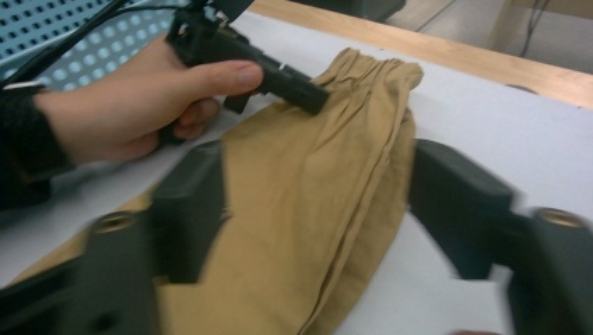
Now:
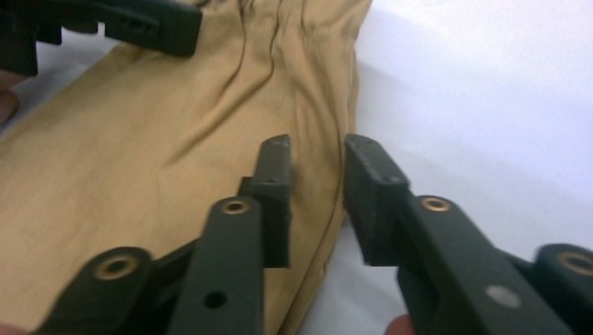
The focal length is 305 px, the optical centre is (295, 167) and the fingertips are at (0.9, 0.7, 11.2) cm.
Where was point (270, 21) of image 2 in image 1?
[367, 90]
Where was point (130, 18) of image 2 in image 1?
[300, 93]
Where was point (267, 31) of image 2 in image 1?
[364, 95]
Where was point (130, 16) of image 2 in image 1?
[300, 91]
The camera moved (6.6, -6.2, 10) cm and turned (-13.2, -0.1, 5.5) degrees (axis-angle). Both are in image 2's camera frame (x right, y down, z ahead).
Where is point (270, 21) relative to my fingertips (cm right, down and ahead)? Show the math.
In image 1: (367, 90)
Lens distortion: small
With the camera's turn undone = (367, 90) rotated by (13.2, 0.1, -5.5) degrees = (362, 2)
Parallax in x = 362 - 270 = 92 px
Pixels from centre = 362 - 295 = 67 px
Depth = (focal length * move right - pixels from centre * move ahead) / parallax = (305 * 6.6 - 67 * 10) / 92 = (2013 - 670) / 92 = 1343 / 92 = 14.6 cm
Right of the camera = (x - centre x) * depth / focal length = (270 - 295) * 14.6 / 305 = -1.2 cm
Down from the camera = (y - centre y) * depth / focal length = (21 - 167) * 14.6 / 305 = -7.0 cm
From the fingertips = (right, down, depth) - fingertips = (-1.2, -7.0, 14.6) - (0.9, 0.7, 11.2) = (-2.1, -7.7, 3.4) cm
If I closed now, would that point be between the fingertips? no
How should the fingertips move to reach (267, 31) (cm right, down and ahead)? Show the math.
In image 1: (364, 95)
Lens distortion: small
With the camera's turn undone = (364, 95) rotated by (13.2, 0.1, -5.5) degrees = (359, 8)
Parallax in x = 359 - 267 = 92 px
Pixels from centre = 359 - 295 = 64 px
Depth = (focal length * move right - pixels from centre * move ahead) / parallax = (305 * 6.6 - 64 * 10) / 92 = (2013 - 640) / 92 = 1373 / 92 = 14.9 cm
Right of the camera = (x - centre x) * depth / focal length = (267 - 295) * 14.9 / 305 = -1.4 cm
Down from the camera = (y - centre y) * depth / focal length = (31 - 167) * 14.9 / 305 = -6.6 cm
From the fingertips = (right, down, depth) - fingertips = (-1.4, -6.6, 14.9) - (0.9, 0.7, 11.2) = (-2.3, -7.3, 3.7) cm
If I closed now, would that point be between the fingertips? no
